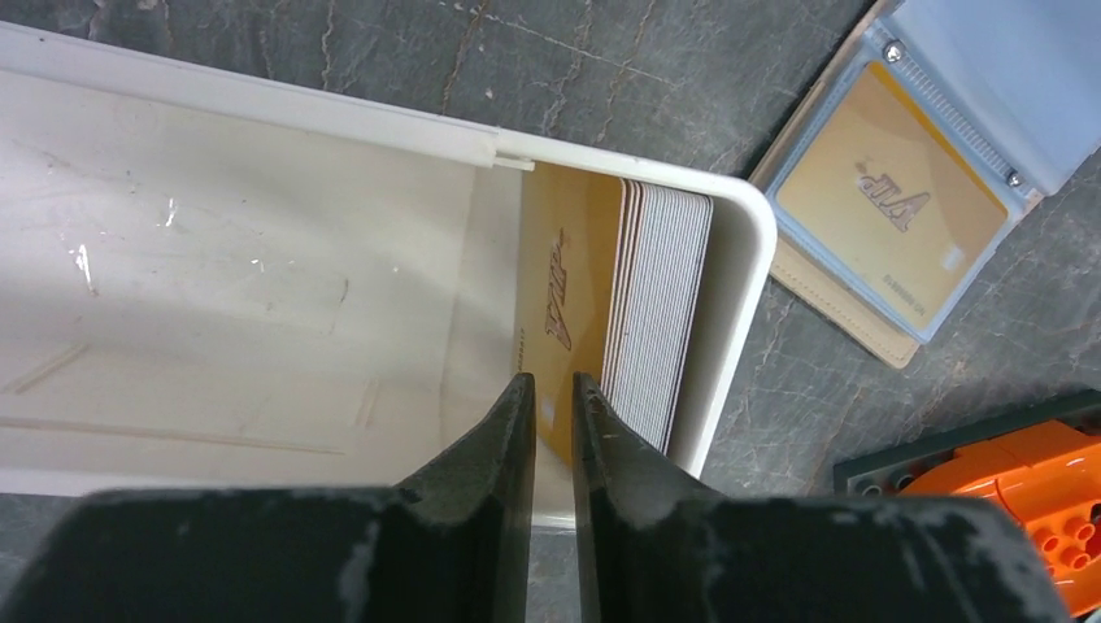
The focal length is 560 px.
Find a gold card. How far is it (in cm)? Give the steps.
Pixel: (884, 194)
Opposite edges: (840, 258), (947, 141)
Size in pixels = sqrt((947 - 840)**2 + (258 - 141)**2) = 159 px
Physical size ~ 5.3 cm
Depth = focal length * physical size / size in pixels = 560 * 5.3 / 159 = 18.7 cm
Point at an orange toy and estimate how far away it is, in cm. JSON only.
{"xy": [1030, 467], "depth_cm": 22.0}
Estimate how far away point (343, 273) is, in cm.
17.5
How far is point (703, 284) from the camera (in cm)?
14.3
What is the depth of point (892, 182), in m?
0.187
